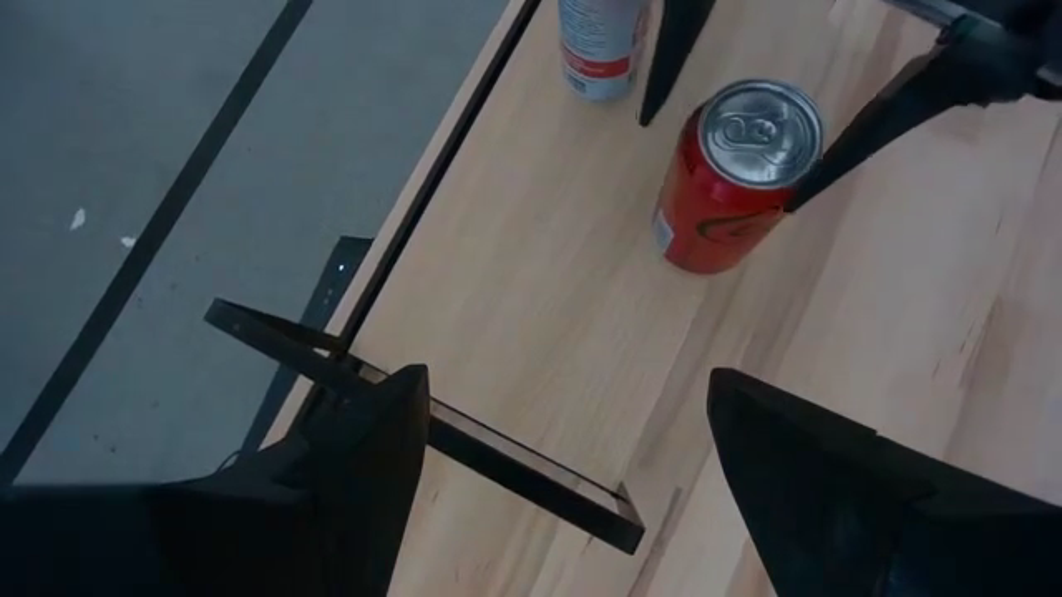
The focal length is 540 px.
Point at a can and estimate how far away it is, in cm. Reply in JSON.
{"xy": [750, 140], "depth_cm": 22.9}
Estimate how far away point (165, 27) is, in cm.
156.1
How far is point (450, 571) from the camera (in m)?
0.365
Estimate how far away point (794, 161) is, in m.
0.222
